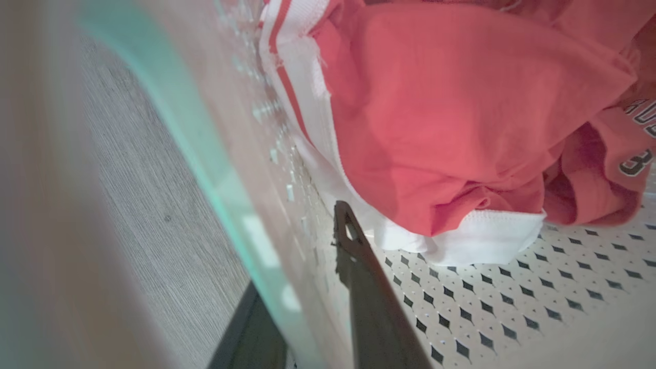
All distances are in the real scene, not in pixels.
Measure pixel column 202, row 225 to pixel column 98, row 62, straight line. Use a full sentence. Measured point to point, pixel column 202, row 225 and pixel column 98, row 62 are 0.256 m apart.
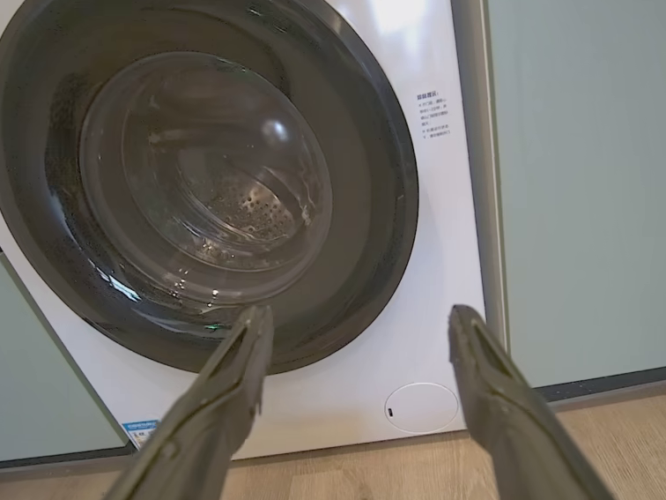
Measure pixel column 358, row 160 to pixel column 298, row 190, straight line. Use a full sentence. Measured point to point, pixel column 358, row 160 and pixel column 298, row 190 are 0.097 m apart.
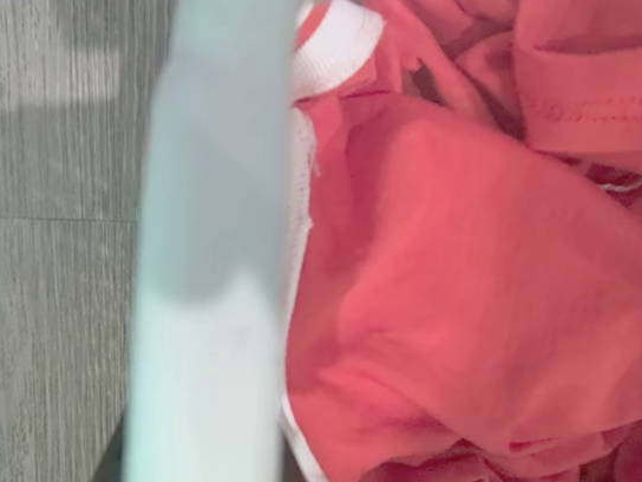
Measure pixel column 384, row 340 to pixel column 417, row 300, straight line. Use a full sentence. Measured point to point, pixel column 384, row 340 and pixel column 417, row 300 are 0.013 m apart.
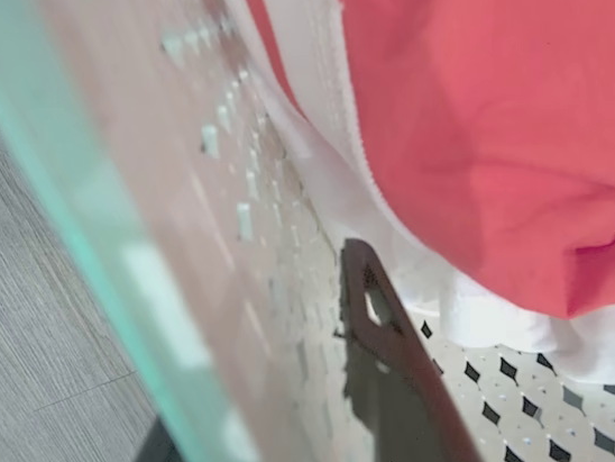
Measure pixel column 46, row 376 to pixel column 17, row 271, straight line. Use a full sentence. Measured point to point, pixel column 46, row 376 and pixel column 17, row 271 are 0.090 m apart.
